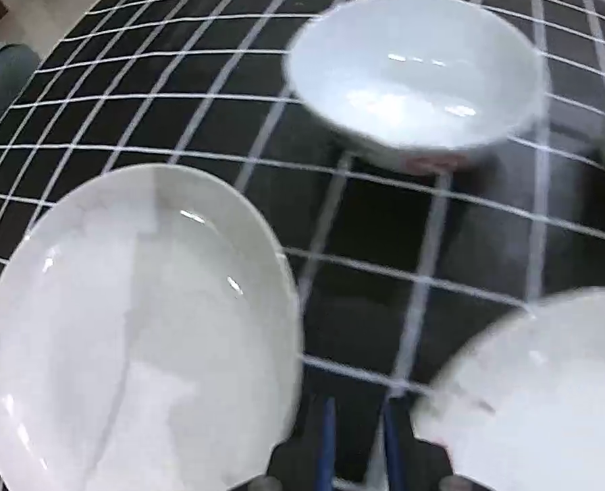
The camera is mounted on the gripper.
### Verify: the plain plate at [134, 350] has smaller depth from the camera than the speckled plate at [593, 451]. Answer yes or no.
No.

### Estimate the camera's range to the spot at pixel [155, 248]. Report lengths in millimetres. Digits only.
197

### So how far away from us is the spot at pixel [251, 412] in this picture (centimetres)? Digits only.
15.8

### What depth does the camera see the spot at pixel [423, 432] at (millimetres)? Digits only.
126

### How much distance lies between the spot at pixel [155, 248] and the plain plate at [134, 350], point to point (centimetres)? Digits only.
5.0

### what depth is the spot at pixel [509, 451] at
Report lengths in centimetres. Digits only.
13.4

